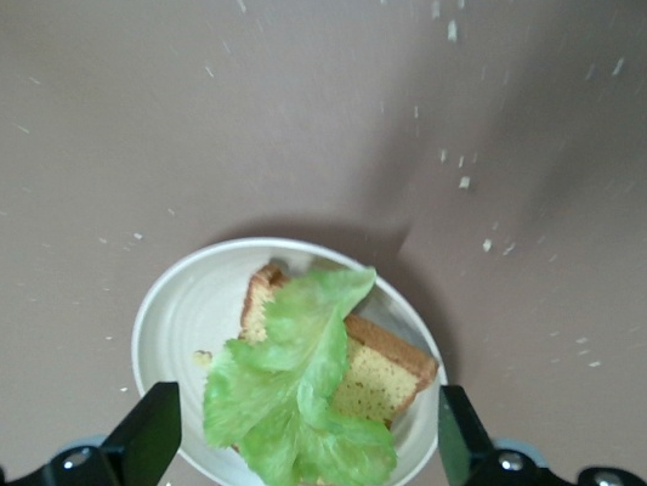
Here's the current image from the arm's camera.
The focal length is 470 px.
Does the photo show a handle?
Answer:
Nope.
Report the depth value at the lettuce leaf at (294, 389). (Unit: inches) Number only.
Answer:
9.9
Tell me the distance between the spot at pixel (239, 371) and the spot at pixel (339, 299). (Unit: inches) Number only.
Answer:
2.5
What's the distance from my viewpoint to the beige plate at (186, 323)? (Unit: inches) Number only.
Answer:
12.2
